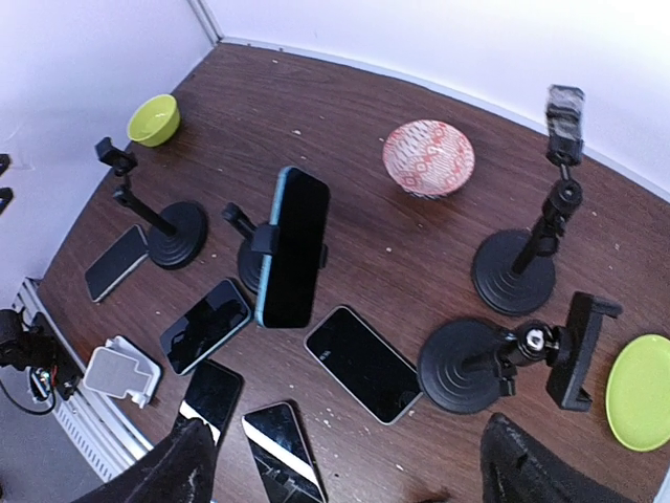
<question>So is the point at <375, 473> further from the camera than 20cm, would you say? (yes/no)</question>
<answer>Yes.</answer>
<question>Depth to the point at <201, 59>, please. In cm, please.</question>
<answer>About 74.8cm.</answer>
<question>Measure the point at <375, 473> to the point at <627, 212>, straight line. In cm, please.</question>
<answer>About 50.7cm.</answer>
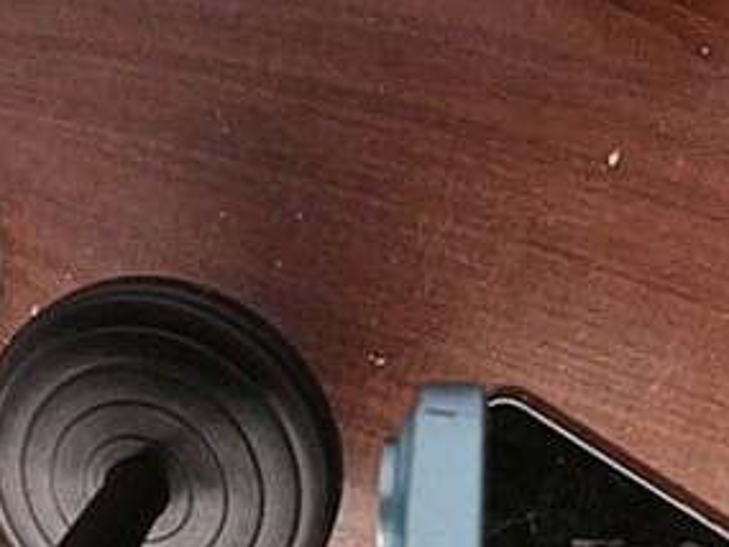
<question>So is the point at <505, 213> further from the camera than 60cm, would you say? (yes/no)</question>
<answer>No.</answer>
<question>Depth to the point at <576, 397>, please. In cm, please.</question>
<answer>About 30.0cm.</answer>
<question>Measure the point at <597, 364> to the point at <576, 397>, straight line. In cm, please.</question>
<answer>About 1.4cm.</answer>
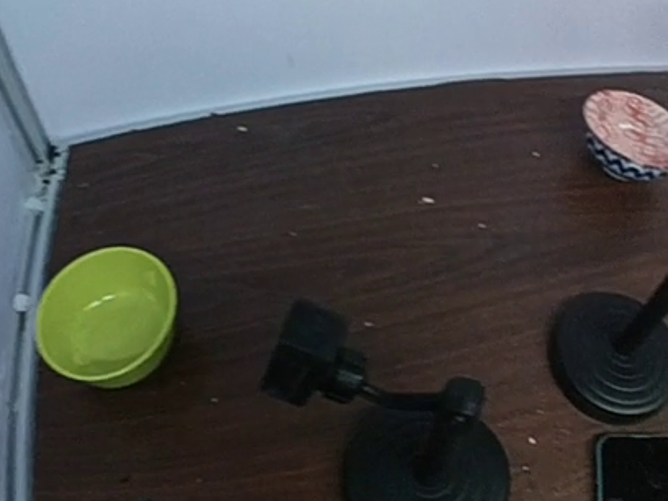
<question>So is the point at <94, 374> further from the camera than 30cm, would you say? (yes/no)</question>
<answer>Yes.</answer>
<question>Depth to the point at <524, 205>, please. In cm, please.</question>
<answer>About 49.5cm.</answer>
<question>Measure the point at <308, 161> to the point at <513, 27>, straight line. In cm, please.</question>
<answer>About 30.7cm.</answer>
